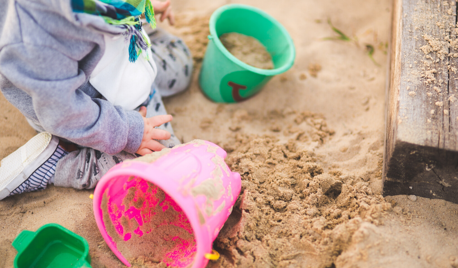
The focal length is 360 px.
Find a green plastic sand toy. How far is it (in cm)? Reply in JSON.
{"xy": [51, 249], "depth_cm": 49.1}
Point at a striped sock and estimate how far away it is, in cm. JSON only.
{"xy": [41, 173], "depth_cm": 52.9}
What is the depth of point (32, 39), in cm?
39.4
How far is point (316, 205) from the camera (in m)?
0.500
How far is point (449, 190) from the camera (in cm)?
47.5
